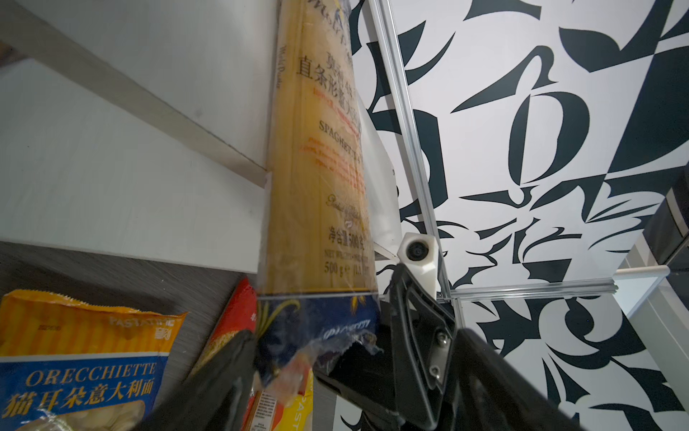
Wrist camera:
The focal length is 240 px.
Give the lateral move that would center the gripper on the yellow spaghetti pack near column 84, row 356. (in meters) Left 0.283 m
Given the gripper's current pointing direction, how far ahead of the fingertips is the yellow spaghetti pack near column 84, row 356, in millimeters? ~99 mm
